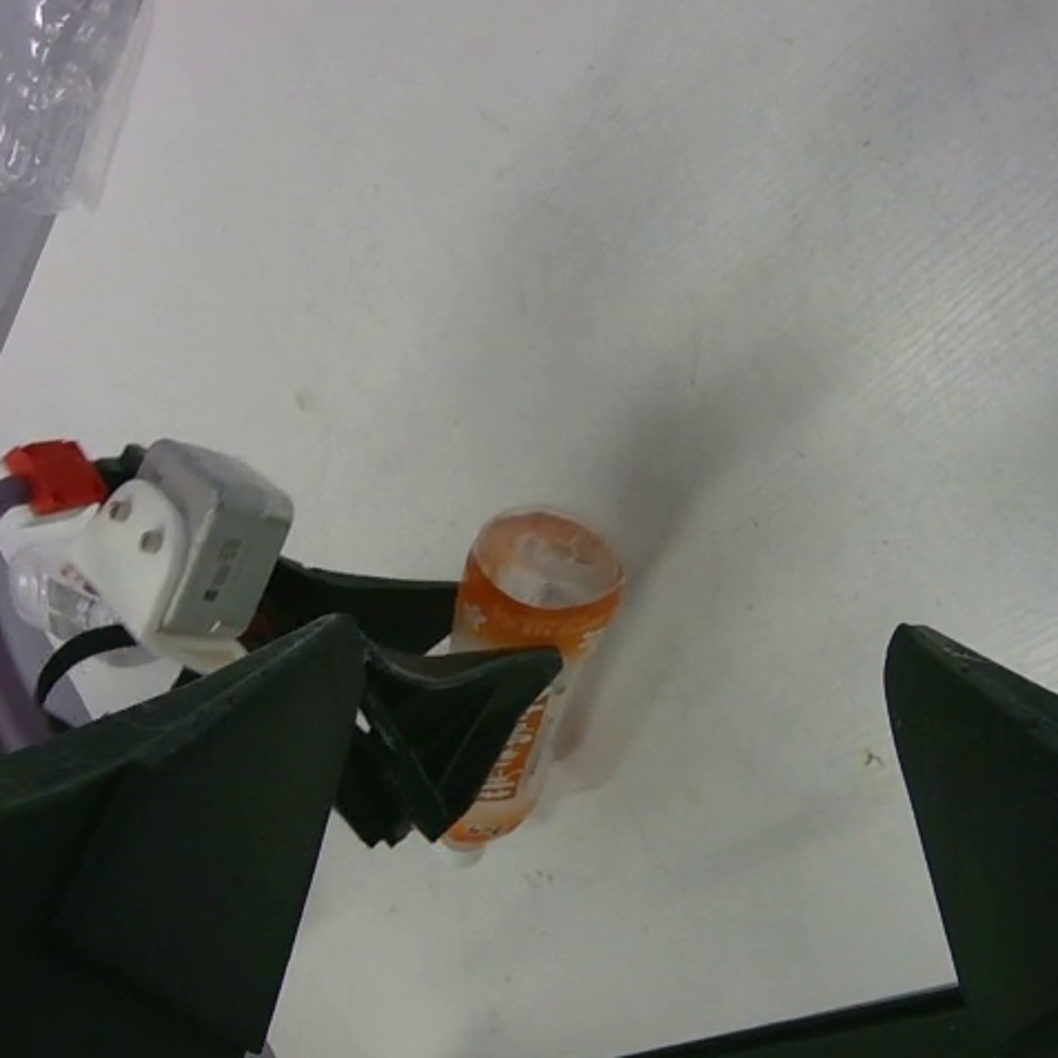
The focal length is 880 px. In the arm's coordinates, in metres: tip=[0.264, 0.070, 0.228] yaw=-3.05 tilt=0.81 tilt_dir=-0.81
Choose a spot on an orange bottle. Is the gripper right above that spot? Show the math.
Orange bottle: pixel (540, 586)
Where the gripper would land: (954, 448)
Offset right in the image ≈ -0.135 m
Offset up in the image ≈ -0.056 m
Image right, in the arm's axes = (cos(yaw), sin(yaw)) = (cos(-3.05), sin(-3.05)) = (-0.996, -0.091)
Image up, in the arm's axes = (-sin(yaw), cos(yaw)) = (0.091, -0.996)
Move = offset right × image right + offset up × image up = -0.135 × (-0.996, -0.091) + (-0.056) × (0.091, -0.996) = (0.129, 0.068) m
New position = tip + move = (0.264, 0.070) + (0.129, 0.068) = (0.393, 0.138) m
Length of the move = √(0.129² + 0.068²) = 0.146 m
Lined up (within 0.02 m)? 0.146 ≥ 0.02, so no
